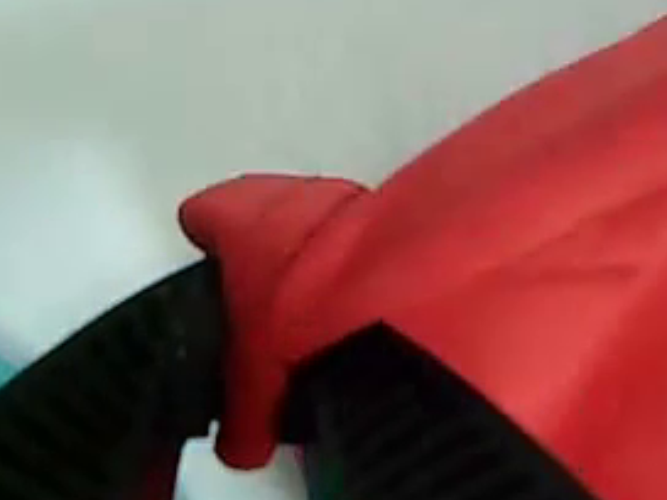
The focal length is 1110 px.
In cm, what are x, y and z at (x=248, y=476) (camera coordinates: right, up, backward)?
(-1.5, -4.1, -20.6)

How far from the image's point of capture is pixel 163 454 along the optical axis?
0.11 meters

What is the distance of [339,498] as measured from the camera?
4.03 inches

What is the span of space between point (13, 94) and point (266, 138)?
0.152ft

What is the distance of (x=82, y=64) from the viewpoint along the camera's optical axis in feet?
0.63

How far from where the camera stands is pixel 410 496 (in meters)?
0.10

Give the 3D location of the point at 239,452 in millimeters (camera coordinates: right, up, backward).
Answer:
(-11, -24, -134)

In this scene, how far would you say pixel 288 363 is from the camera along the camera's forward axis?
5.04 inches

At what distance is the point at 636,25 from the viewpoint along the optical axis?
7.19 inches

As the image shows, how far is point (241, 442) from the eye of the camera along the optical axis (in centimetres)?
13.3

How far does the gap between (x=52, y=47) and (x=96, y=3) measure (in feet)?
0.04

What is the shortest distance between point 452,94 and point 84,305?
2.99 inches

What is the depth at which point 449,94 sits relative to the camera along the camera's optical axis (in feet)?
0.61

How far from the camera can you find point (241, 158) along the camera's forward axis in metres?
0.19

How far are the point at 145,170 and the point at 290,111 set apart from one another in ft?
0.09

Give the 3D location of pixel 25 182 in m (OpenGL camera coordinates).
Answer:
(-0.055, 0.012, -0.198)
